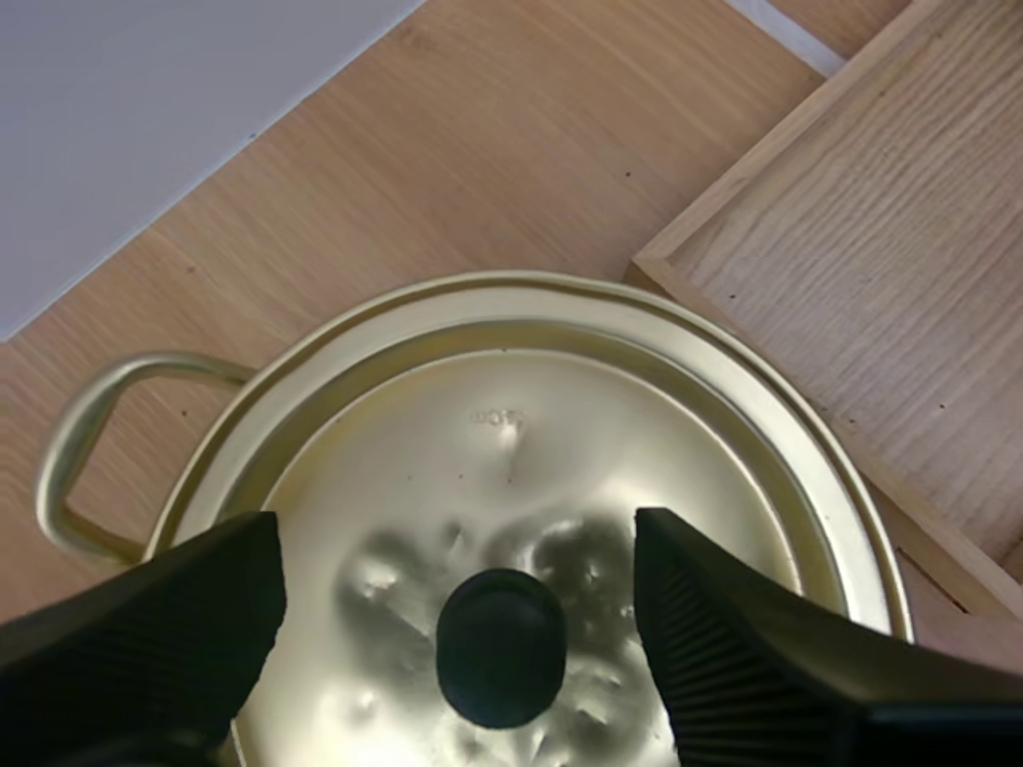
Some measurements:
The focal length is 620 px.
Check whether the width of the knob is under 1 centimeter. no
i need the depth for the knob about 10.9 centimeters
